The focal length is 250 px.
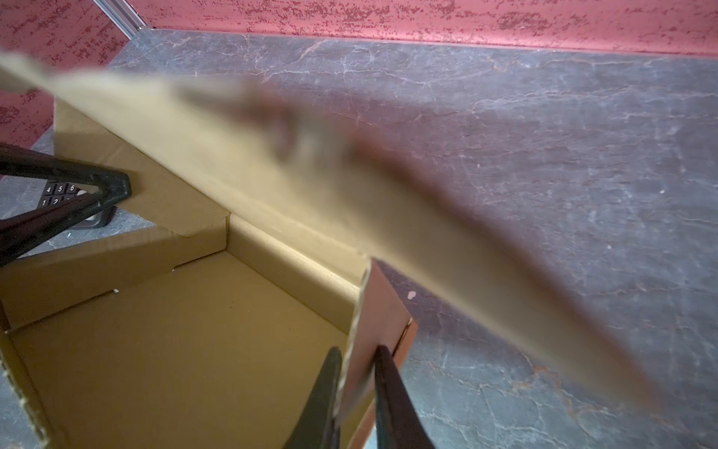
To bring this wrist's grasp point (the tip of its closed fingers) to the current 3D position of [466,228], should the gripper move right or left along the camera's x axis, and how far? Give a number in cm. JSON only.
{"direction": "right", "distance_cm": 9.7}

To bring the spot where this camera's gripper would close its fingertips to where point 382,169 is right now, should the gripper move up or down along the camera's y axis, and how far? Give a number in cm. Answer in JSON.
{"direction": "up", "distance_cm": 9.7}

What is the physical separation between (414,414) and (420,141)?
9.36 inches

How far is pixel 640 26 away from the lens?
24.9 cm

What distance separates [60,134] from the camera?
0.142 m

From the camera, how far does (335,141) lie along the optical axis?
0.287 metres

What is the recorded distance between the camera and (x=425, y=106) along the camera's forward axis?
0.912 feet

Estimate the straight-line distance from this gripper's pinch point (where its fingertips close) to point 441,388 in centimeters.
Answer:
12.1

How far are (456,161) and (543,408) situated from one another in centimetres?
18.7

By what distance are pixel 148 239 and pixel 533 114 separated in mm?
348

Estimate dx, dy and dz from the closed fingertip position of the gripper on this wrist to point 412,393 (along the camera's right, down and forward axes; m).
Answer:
(0.042, 0.067, 0.086)

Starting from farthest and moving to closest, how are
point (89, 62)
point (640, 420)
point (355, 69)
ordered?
point (89, 62), point (355, 69), point (640, 420)

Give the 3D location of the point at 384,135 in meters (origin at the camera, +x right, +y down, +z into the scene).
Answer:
(0.033, -0.084, 0.275)

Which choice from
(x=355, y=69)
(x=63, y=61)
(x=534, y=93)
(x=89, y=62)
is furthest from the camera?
(x=89, y=62)

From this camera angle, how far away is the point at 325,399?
0.225ft

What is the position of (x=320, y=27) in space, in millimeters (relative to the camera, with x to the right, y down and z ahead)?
(-53, -276, 390)

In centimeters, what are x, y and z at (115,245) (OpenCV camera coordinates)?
(-16.1, 1.7, 17.0)

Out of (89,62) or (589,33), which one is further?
(89,62)

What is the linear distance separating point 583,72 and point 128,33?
0.802 m

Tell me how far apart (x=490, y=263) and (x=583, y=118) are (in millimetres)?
161

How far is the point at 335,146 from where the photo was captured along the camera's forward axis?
28.3 centimetres

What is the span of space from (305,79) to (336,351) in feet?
1.115

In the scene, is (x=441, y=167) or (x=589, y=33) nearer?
(x=441, y=167)

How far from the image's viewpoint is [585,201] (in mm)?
205

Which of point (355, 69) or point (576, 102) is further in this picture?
point (355, 69)

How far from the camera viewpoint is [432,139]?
10.25 inches

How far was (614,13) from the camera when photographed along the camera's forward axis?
24.9 centimetres
